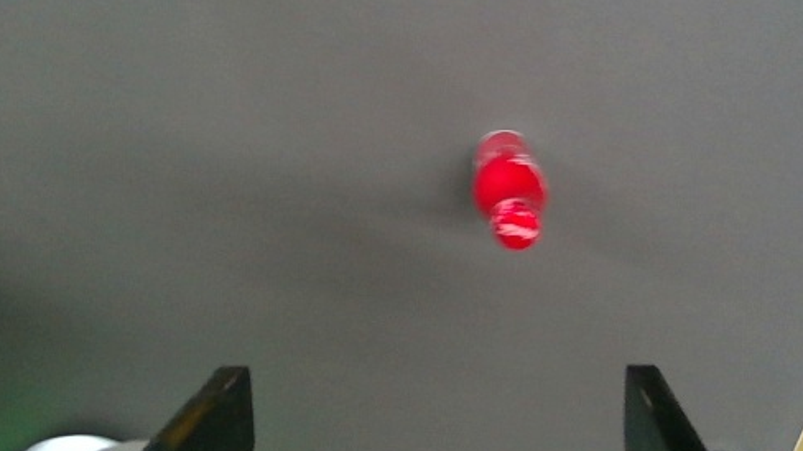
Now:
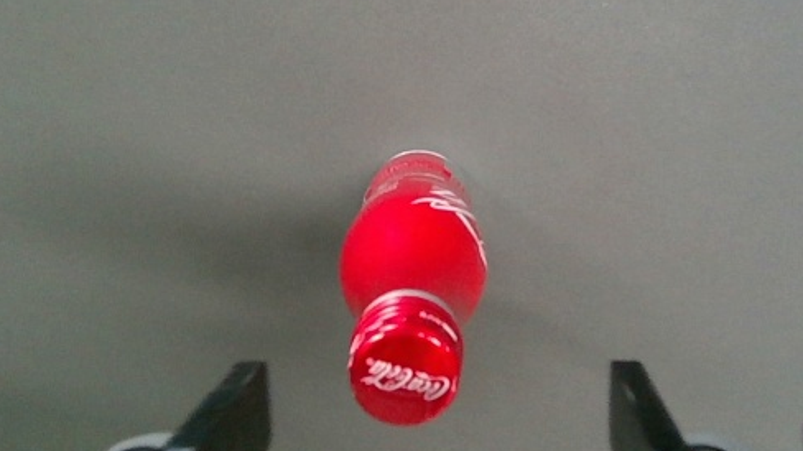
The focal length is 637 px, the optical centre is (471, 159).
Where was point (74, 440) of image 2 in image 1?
[307, 308]
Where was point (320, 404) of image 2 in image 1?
[443, 284]
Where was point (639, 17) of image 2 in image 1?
[621, 52]
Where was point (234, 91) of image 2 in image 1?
[390, 108]
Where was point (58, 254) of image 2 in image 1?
[296, 203]
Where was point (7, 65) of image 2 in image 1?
[267, 100]
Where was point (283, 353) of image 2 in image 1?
[422, 255]
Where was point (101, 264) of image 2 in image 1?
[319, 208]
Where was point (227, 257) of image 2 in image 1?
[389, 201]
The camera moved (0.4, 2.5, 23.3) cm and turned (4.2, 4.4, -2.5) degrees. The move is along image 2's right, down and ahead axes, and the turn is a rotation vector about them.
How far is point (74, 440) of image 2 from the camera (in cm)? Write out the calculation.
Match in image 1: (307, 308)
Lens distortion: small
Corrected for the turn = (307, 308) rotated by (-4.2, -4.4, 2.5) degrees = (242, 354)
Shift in x = 242 − 74 = 168 px
Pixels from centre = 242 − 471 = -229 px
Depth = (focal length × move right − pixels from centre × move ahead) / shift = (637 × 0.4 − (-229) × 23.3) / 168 = (254.8 − (-5335.7)) / 168 = 5590.5 / 168 = 33.3 cm
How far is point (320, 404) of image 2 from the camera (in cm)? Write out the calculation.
Match in image 1: (443, 284)
Lens distortion: small
Corrected for the turn = (443, 284) rotated by (-4.2, -4.4, 2.5) degrees = (386, 332)
Shift in y = 332 − 404 = -72 px
Pixels from centre = 332 − 159 = 173 px
Depth = (focal length × move down − pixels from centre × move ahead) / shift = (637 × 2.5 − 173 × 23.3) / (-72) = (1592.5 − 4030.9) / (-72) = -2438.4 / (-72) = 33.9 cm
